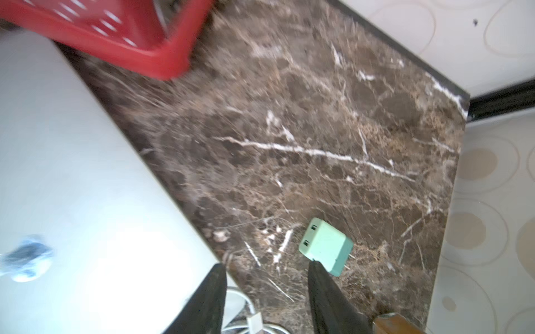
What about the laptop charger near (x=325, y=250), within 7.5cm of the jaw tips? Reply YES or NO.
NO.
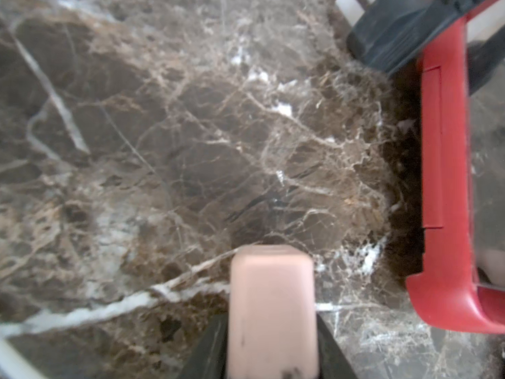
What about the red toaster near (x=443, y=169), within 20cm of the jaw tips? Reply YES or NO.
YES.
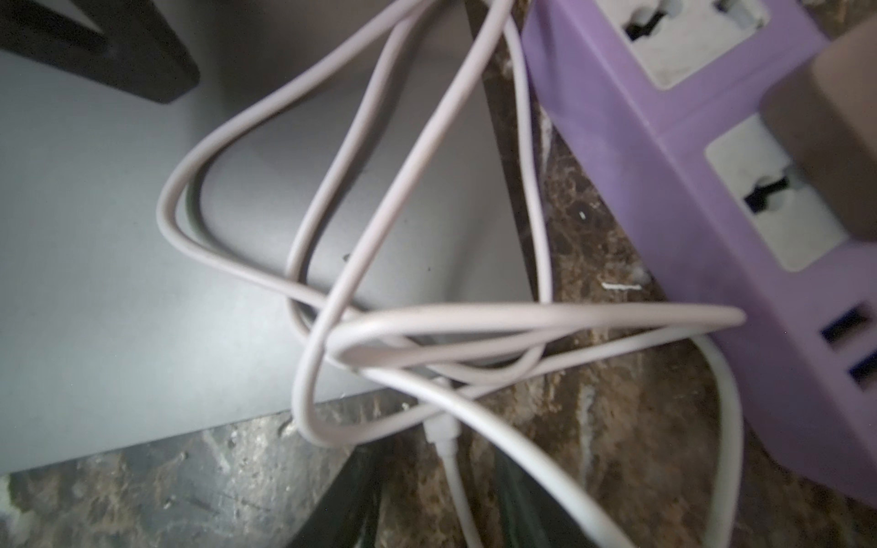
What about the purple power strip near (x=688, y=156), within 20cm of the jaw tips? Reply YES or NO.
YES.
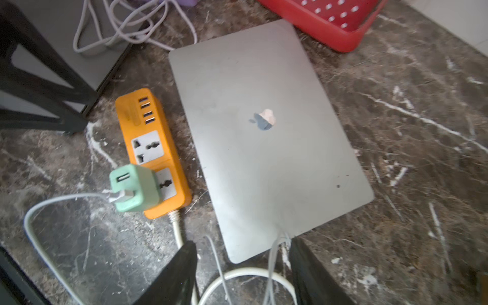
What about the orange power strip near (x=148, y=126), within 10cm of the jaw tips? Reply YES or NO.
NO.
